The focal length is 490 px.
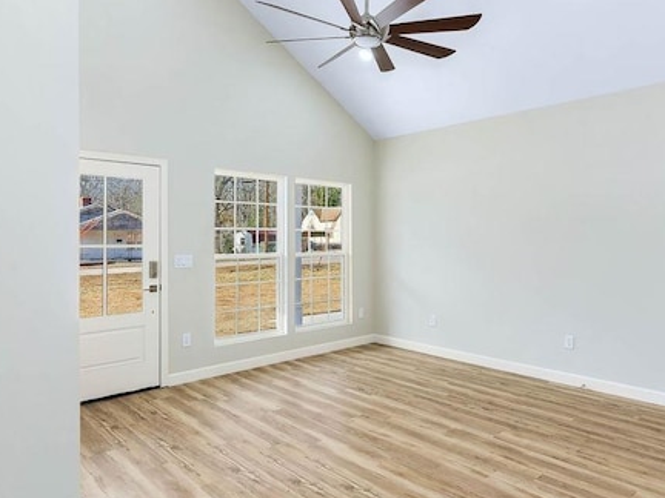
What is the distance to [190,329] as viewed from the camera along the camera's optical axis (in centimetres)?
496

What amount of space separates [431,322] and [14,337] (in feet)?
14.6

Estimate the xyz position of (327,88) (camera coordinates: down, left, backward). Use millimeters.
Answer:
(-1980, 52, -5969)

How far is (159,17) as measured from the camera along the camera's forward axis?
15.4 feet

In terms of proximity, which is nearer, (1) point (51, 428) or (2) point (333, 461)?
(1) point (51, 428)

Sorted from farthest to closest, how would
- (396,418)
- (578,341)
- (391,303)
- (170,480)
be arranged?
(391,303), (578,341), (396,418), (170,480)

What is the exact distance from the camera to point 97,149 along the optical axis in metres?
4.37

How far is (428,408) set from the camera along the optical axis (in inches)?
160

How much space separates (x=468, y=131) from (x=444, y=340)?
248cm

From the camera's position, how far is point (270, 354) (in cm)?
558

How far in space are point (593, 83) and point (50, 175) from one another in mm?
4319

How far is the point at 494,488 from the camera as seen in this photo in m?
2.72

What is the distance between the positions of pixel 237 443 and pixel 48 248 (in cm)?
183

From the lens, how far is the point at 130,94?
453 cm

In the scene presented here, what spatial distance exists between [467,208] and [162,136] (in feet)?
10.9

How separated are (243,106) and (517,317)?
12.1ft

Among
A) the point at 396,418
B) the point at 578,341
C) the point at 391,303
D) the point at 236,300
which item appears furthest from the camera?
the point at 391,303

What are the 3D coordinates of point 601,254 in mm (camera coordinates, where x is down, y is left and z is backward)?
(51, -2519, -4357)

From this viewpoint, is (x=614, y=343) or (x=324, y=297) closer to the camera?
(x=614, y=343)

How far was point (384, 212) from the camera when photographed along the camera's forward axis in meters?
6.50

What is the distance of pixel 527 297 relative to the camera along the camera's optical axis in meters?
4.92

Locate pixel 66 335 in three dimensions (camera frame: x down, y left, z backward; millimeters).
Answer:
(429, 1304, -2526)

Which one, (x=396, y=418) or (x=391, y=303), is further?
(x=391, y=303)
